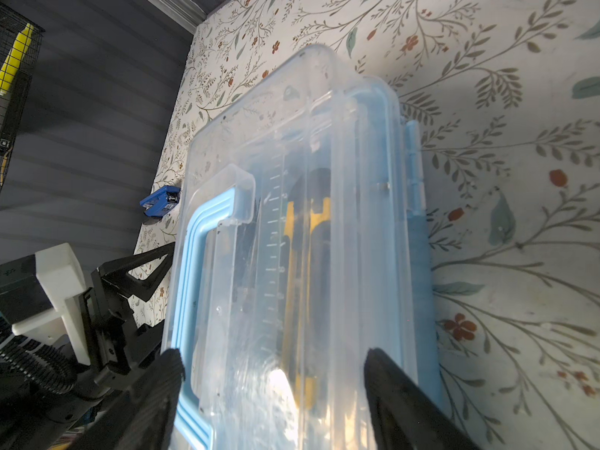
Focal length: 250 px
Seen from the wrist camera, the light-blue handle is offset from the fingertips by 3.6 cm to the left.
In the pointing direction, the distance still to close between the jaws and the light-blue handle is 9.6 cm.
